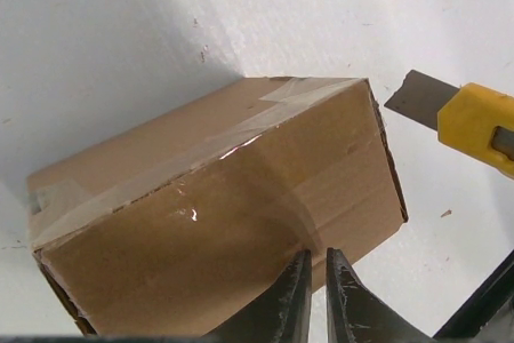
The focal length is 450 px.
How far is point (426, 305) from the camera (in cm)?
36.3
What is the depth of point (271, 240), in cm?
14.3
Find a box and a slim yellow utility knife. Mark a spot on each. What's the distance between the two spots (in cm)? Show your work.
Box: at (169, 223), depth ≈ 12.3 cm
Slim yellow utility knife: at (510, 134), depth ≈ 12.7 cm
Offset across the image ≈ 9.9 cm
Depth offset = 12.7 - 12.3 = 0.4 cm
Distance = √(offset across the image² + depth offset²) = √(9.9² + 0.4²) = 9.9 cm
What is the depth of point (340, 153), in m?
0.150
